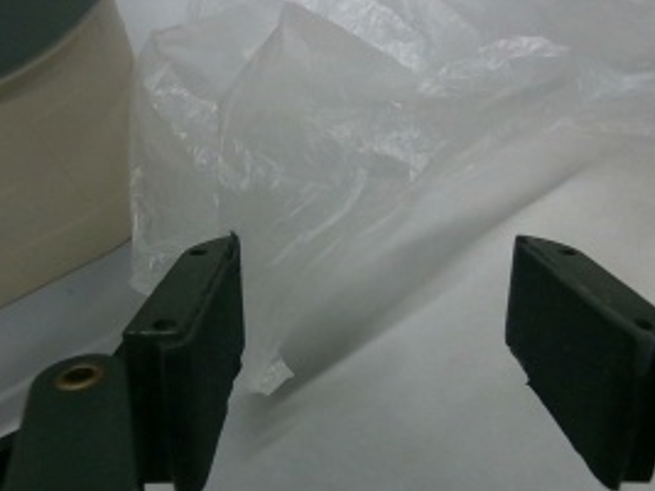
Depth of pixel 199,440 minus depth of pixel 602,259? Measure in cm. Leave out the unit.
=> -8.2
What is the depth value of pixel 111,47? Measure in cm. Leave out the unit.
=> 11.2
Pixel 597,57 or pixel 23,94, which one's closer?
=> pixel 23,94
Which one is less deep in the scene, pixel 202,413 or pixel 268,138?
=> pixel 202,413
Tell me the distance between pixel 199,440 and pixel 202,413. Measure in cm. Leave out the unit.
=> 0.4
